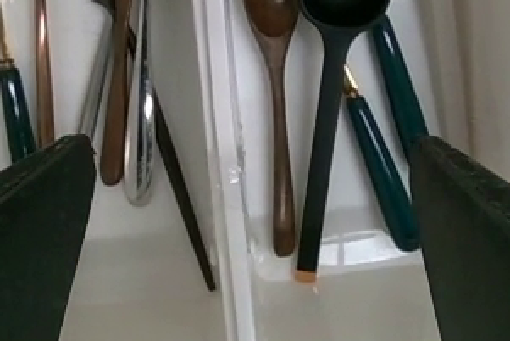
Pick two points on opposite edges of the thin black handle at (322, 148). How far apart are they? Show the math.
True size ≈ 12.3 cm
Edges: (305, 281), (336, 40)
Size in the image = √((336 - 305)² + (281 - 40)²) = 243 px
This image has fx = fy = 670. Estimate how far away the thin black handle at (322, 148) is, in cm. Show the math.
Depth = focal length · true size / size in the image = 670 · 12.3 / 243 = 33.9 cm
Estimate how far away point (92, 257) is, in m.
0.34
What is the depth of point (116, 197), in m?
0.34
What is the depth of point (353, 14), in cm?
31.5
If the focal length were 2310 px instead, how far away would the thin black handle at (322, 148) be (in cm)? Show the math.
Depth = focal length · true size / size in the image = 2310 · 12.3 / 243 = 116.9 cm
